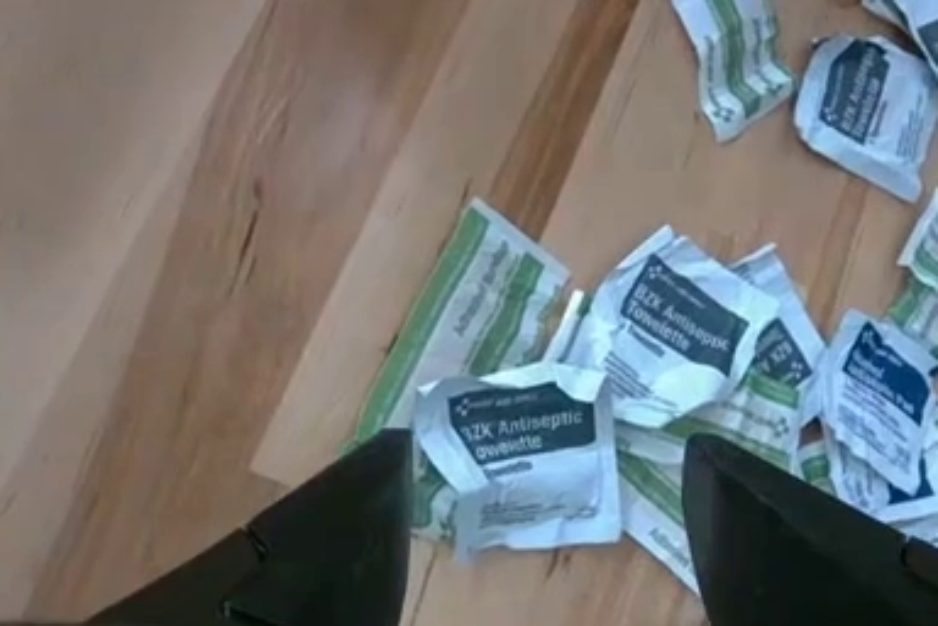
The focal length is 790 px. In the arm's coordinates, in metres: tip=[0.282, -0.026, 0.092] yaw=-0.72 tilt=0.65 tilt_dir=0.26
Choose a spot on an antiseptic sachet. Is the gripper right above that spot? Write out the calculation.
Antiseptic sachet: pixel (526, 441)
Spot straight below the gripper: (381, 485)
Offset right in the image: about 0.035 m
Offset up in the image: about 0.010 m
Image right, in the arm's axes = (cos(yaw), sin(yaw)) = (cos(-0.72), sin(-0.72)) = (0.752, -0.659)
Image up, in the arm's axes = (-sin(yaw), cos(yaw)) = (0.659, 0.752)
Move = offset right * image right + offset up * image up = 0.035 * (0.752, -0.659) + 0.010 * (0.659, 0.752) = (0.033, -0.016) m
Target = tip + move = (0.282, -0.026) + (0.033, -0.016) = (0.315, -0.042) m
Length of the move = sqrt(0.033^2 + (-0.016)^2) = 0.037 m
Lined up (within 0.02 m)? 0.037 >= 0.02, so no
